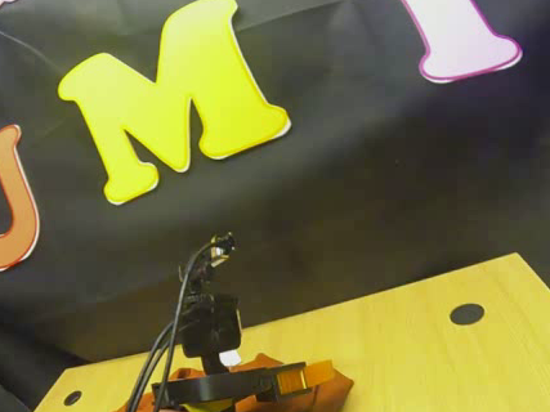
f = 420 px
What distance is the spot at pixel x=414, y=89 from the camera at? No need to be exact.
about 60 cm
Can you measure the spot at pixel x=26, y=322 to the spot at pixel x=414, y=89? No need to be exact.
about 97 cm
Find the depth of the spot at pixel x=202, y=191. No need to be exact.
about 69 cm
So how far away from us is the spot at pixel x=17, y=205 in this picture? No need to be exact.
about 74 cm
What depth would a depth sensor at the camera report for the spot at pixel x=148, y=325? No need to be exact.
about 80 cm
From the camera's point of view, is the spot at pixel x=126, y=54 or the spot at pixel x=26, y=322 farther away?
the spot at pixel x=26, y=322
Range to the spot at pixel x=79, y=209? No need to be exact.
about 73 cm
